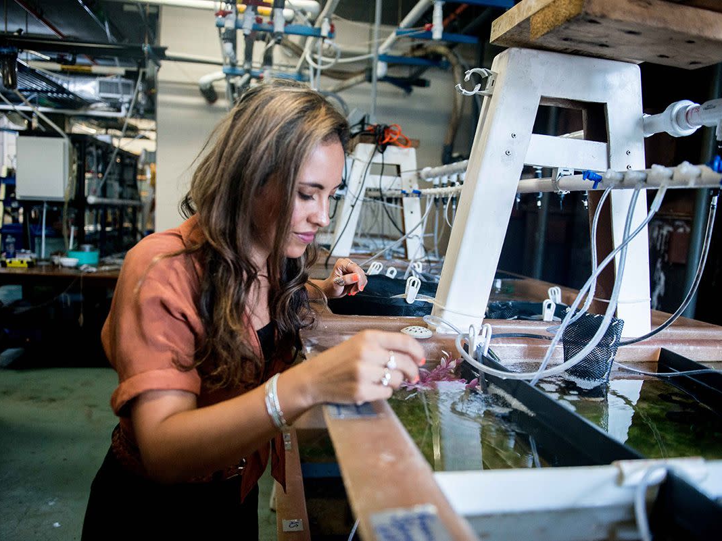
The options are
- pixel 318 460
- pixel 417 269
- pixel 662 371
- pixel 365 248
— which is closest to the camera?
pixel 662 371

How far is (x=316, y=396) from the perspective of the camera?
2.05 feet

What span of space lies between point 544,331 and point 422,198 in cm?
269

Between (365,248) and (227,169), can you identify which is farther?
(365,248)

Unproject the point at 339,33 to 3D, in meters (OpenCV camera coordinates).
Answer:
(-0.21, -2.32, 5.03)

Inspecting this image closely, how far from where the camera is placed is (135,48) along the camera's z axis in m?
3.52

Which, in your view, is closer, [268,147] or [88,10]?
[268,147]

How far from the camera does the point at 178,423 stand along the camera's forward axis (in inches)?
26.1

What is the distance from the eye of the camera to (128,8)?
5139 millimetres

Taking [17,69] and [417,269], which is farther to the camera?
[17,69]

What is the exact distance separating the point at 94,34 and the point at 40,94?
922mm

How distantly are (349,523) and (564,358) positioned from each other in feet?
3.11

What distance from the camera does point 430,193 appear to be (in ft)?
7.30

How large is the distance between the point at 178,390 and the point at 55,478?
175cm

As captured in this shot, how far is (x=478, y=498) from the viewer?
472 millimetres

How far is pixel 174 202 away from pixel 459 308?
15.0 ft

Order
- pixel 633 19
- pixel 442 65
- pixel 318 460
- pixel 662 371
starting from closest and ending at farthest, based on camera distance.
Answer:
pixel 633 19
pixel 662 371
pixel 318 460
pixel 442 65

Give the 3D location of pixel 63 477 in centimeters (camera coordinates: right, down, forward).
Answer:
(-119, 83, 203)

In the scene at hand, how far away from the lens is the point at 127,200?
5.61 metres

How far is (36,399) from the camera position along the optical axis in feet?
9.03

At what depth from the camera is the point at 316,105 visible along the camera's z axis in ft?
2.97

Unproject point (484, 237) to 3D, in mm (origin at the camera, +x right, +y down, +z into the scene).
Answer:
(257, -69, 1077)

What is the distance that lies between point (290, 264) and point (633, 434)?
27.9 inches
